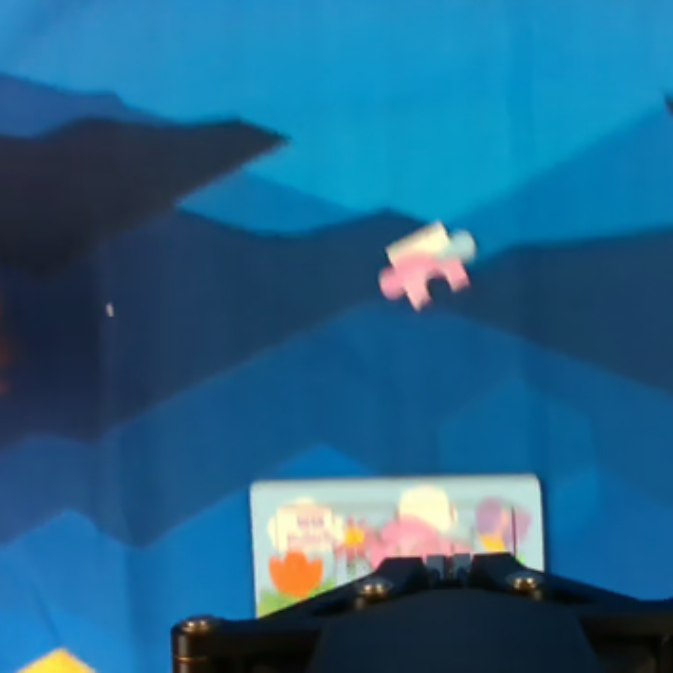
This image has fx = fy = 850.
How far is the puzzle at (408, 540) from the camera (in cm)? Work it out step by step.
Real span ≈ 15.0 cm
Edge pixels: (252, 549), (540, 534)
Span in pixels = √((540 - 252)² + (549 - 534)²) = 288 px
Depth = focal length · real span / span in pixels = 850 · 15.0 / 288 = 44.3 cm
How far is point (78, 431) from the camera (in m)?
0.446
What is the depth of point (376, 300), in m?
0.432
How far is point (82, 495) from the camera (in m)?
0.450
